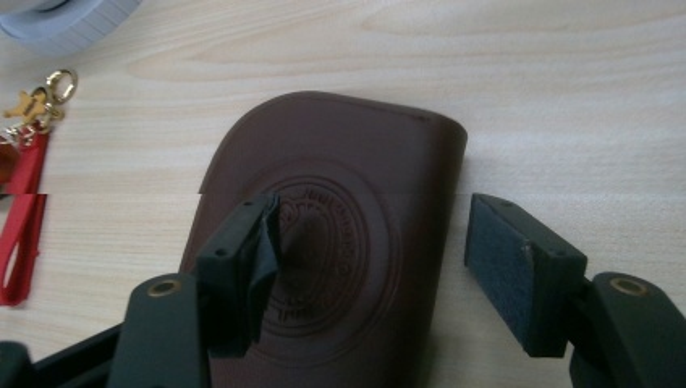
**Question:** Kindly provide the distance between the pouch at [338, 186] and the point at [358, 173]. Report lengths in cm.
**Answer:** 0.8 centimeters

**Question:** Find the depth of the point at [245, 130]. Report lengths in cm.
**Answer:** 14.1 centimeters

**Question:** Tell me the distance from the viewpoint to the pouch at [338, 186]. Report lengths in cm.
**Answer:** 10.9 centimeters

**Question:** Under 9 centimeters from the camera, the red strap at [23, 201]? True or false?
**Answer:** False

**Question:** The point at [358, 173] is how far from the camera? Report lengths in cm.
**Answer:** 11.2 centimeters

**Question:** Could you tell me how far apart the point at [306, 68] and the point at [245, 130] really are? Report lengths in cm.
**Answer:** 4.2 centimeters

**Question:** The point at [436, 20] — depth? Report lengths in cm.
**Answer:** 14.1 centimeters

